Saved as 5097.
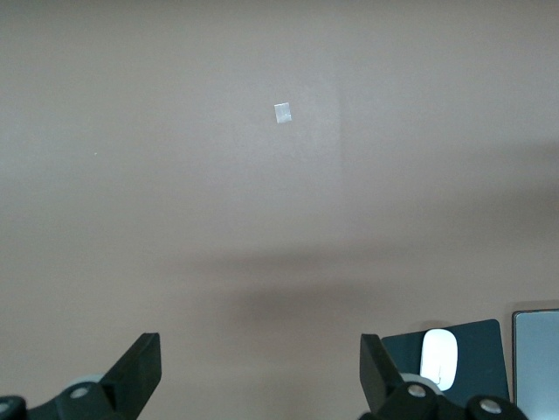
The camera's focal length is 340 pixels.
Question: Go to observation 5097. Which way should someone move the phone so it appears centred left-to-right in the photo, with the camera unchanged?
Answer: Left.

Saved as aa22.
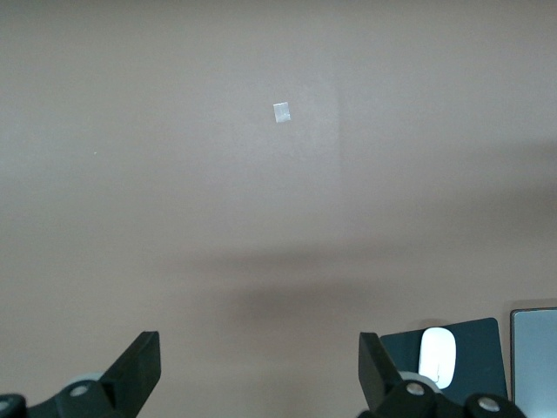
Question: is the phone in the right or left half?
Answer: Right.

